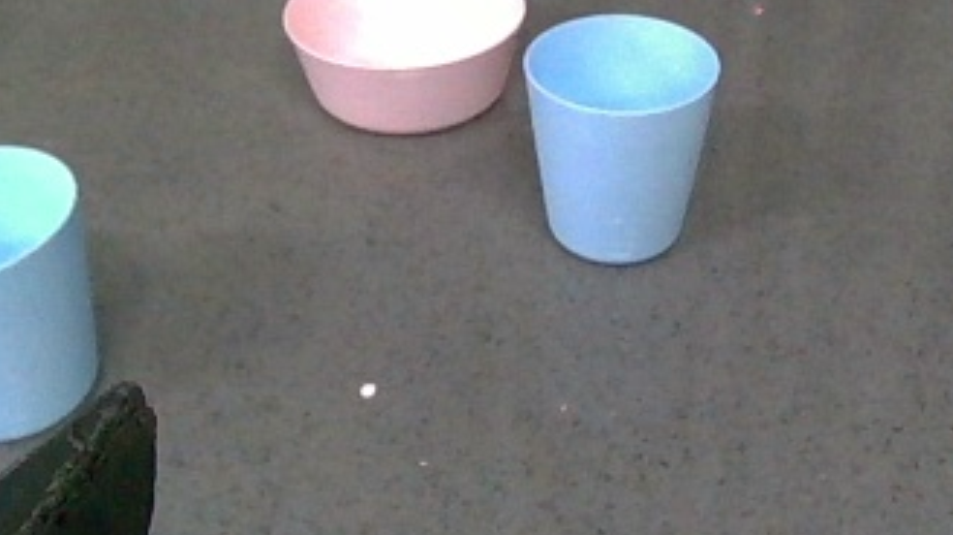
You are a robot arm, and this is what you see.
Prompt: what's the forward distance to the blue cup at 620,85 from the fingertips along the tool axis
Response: 36.4 cm along the approach axis.

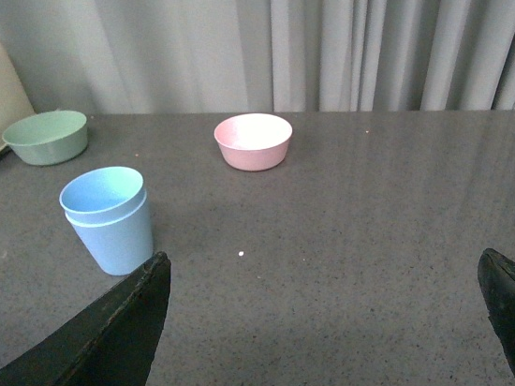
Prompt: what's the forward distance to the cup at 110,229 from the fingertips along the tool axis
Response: 20.3 cm along the approach axis.

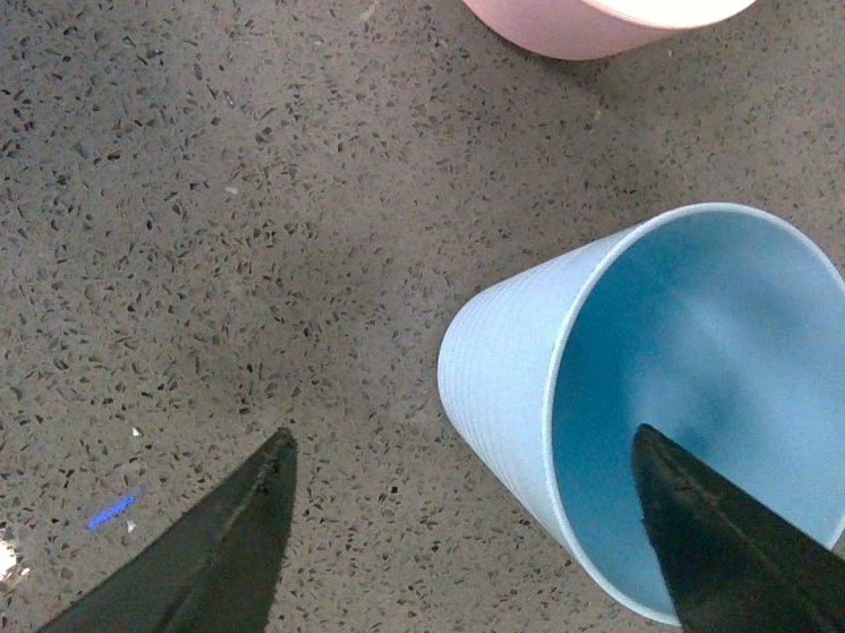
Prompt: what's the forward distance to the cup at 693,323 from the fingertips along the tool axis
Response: 3.9 cm along the approach axis.

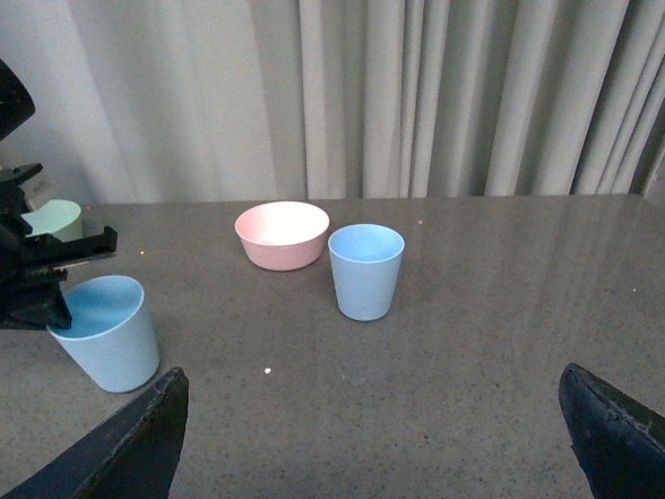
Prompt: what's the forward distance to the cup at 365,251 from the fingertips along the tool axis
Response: 36.5 cm along the approach axis.

